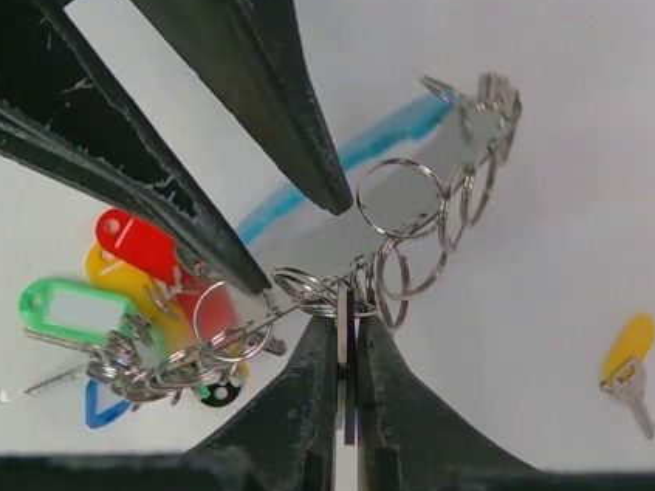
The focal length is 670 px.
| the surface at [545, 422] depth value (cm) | 36.2 |
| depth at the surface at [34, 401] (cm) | 28.4 |
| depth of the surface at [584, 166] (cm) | 37.4 |
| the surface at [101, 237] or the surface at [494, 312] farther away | surface at [494, 312] |
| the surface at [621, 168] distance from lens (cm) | 38.2 |
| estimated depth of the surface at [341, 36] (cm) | 32.9 |
